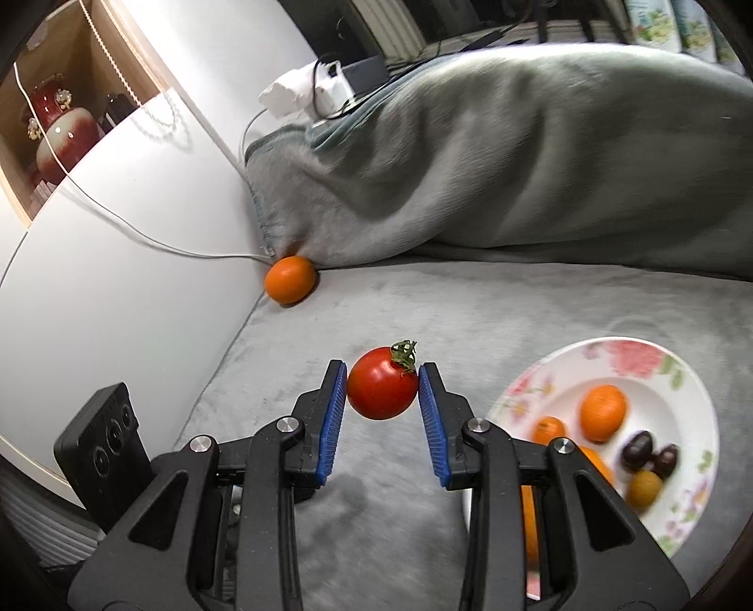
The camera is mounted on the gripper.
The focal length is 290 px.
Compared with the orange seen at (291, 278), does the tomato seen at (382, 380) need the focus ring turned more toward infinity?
No.
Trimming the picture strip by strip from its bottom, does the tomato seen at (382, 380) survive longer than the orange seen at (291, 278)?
No.
